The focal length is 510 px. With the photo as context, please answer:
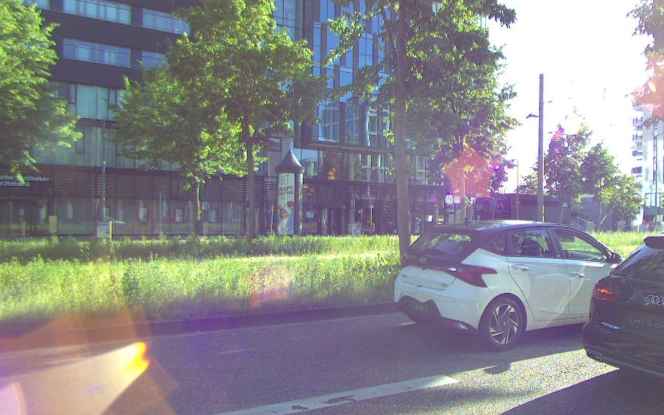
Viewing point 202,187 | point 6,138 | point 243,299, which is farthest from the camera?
point 202,187

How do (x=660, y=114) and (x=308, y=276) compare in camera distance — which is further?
(x=660, y=114)

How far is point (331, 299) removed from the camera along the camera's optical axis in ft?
25.2

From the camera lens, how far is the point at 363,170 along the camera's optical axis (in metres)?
55.4

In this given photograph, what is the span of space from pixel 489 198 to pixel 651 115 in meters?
26.8

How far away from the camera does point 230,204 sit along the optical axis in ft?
148

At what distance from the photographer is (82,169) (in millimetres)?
40560

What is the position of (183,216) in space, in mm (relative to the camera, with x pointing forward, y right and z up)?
(43515, -12019, -726)

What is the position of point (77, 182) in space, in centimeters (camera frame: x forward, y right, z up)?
(4036, -1868, 173)

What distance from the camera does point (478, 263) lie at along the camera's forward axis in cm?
551

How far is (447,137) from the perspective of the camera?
74.3ft

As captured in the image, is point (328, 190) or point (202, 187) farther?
point (328, 190)

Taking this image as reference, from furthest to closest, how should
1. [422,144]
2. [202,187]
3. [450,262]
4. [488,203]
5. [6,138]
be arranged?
[202,187]
[488,203]
[6,138]
[422,144]
[450,262]

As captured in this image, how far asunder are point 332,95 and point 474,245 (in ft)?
14.6

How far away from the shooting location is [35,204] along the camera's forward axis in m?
42.3

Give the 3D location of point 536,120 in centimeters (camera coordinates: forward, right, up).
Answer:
(2574, 1081, 444)

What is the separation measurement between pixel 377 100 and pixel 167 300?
4.54 meters

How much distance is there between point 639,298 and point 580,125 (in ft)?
143

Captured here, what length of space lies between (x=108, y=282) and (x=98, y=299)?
0.23 meters

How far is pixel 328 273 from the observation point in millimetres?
9001

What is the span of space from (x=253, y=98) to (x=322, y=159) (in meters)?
40.1

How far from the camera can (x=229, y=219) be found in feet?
148

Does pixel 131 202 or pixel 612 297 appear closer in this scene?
pixel 612 297
